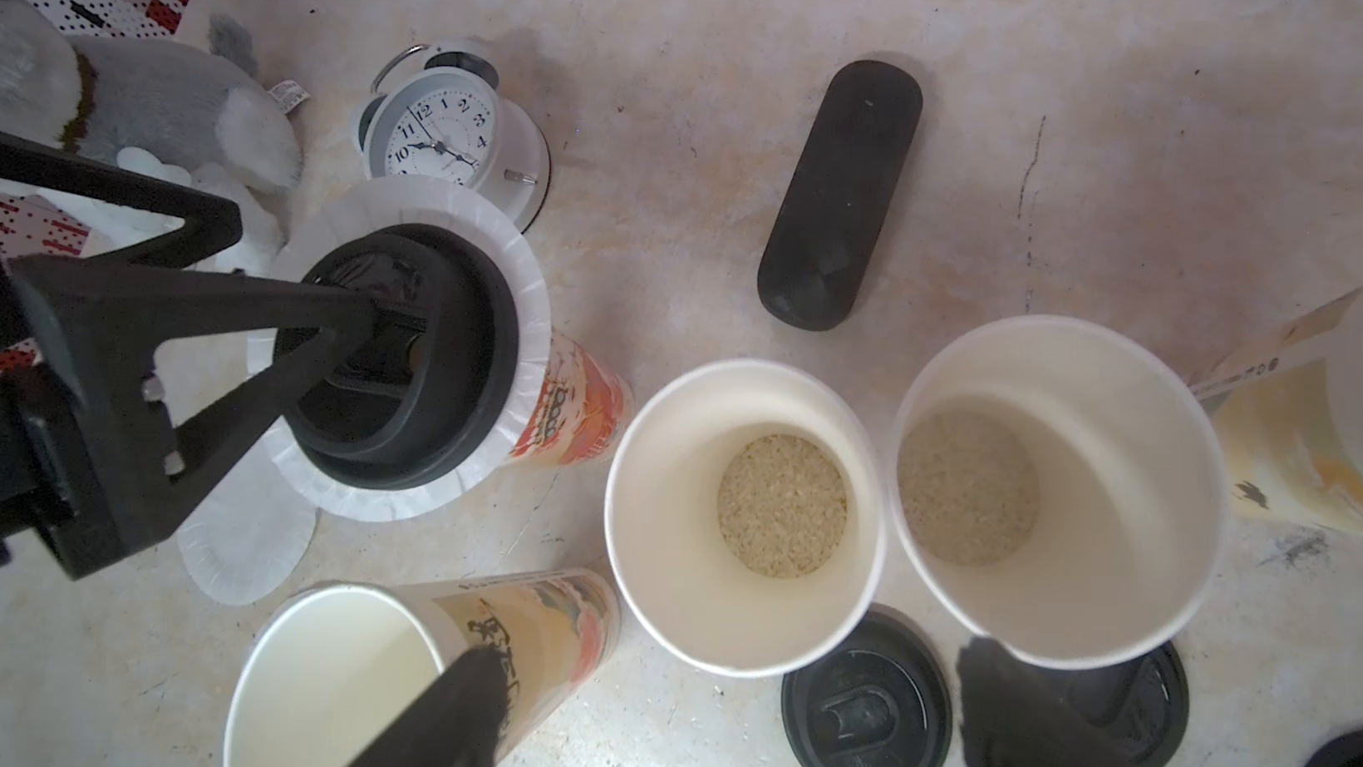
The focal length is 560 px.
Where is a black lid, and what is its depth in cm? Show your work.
Pixel: (438, 367)
Edges: (389, 491), (421, 224)
Apparent size = √((421 − 389)² + (491 − 224)²) = 269 px
Physical size ≈ 8.9 cm
Distance = focal length × physical size / apparent size = 560 × 8.9 / 269 = 18.5 cm
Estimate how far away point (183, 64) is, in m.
0.39
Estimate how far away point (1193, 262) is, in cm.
32.0
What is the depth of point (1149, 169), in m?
0.33
